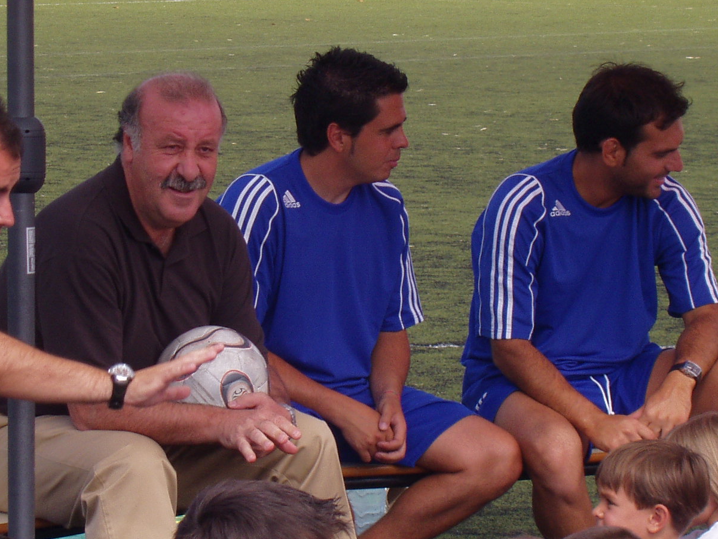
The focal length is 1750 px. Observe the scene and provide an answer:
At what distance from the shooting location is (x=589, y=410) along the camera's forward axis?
4691mm

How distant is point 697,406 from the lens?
485cm

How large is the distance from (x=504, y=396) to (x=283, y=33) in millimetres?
16623

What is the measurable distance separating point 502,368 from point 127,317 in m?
1.14

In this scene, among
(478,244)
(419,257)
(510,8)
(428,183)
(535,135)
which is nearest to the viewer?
(478,244)

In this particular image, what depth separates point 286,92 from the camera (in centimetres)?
1502

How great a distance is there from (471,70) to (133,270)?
43.9 ft

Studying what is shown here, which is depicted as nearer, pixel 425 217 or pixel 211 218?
pixel 211 218

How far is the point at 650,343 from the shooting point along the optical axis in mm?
5082

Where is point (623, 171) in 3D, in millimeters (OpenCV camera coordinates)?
(731, -270, 4863)

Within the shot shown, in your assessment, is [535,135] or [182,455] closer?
[182,455]

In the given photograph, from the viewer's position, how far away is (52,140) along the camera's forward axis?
12119 millimetres

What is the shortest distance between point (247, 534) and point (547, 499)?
6.37 feet

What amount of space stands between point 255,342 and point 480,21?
19.8 meters

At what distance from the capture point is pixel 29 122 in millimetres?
3594

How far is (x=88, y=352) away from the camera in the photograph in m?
4.06

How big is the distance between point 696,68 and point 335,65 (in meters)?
13.8

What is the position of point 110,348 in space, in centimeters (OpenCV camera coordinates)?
(-58, 18, 409)

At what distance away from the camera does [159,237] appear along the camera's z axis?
426cm

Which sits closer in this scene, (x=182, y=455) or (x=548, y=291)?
(x=182, y=455)

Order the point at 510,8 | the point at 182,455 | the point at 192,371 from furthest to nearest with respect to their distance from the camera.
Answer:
the point at 510,8 → the point at 182,455 → the point at 192,371

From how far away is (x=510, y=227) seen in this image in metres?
4.86

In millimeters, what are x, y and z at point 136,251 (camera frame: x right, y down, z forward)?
(-538, -43, 4220)
